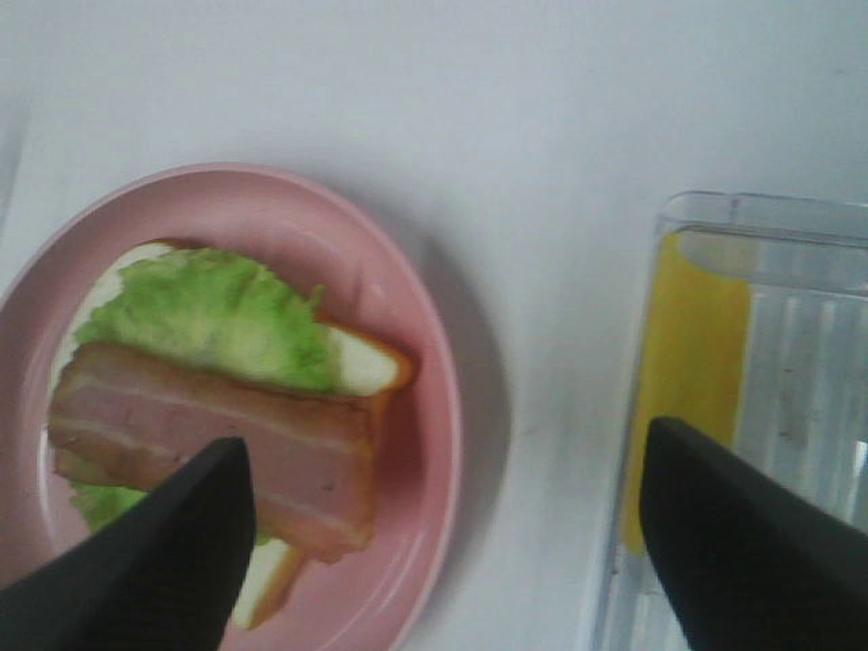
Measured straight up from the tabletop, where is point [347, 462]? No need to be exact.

4 centimetres

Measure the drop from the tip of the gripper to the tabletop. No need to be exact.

13 centimetres

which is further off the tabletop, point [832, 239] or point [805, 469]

point [832, 239]

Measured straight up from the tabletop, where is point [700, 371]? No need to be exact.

2 centimetres

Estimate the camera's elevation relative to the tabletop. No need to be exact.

25 centimetres

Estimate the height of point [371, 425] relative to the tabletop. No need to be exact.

3 centimetres

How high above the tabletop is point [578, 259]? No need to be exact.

0 centimetres

